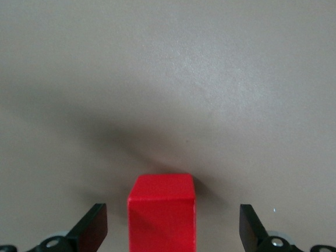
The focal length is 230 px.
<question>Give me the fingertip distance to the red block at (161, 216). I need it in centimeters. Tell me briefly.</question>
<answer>1.7 centimeters, roughly.</answer>
